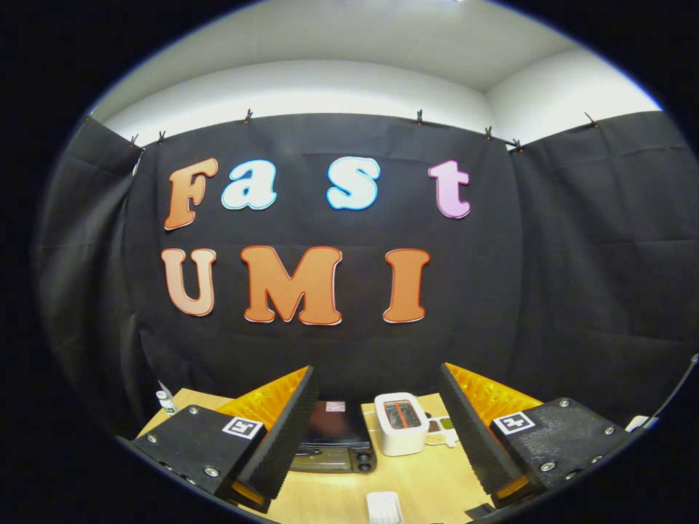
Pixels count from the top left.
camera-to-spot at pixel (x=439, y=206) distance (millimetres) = 846
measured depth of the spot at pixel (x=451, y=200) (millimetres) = 851
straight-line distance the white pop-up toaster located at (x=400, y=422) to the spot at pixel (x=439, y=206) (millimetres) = 841
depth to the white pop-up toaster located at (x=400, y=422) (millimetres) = 464
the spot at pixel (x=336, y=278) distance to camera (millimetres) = 813
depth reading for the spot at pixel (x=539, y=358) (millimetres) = 693
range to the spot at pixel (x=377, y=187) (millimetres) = 829
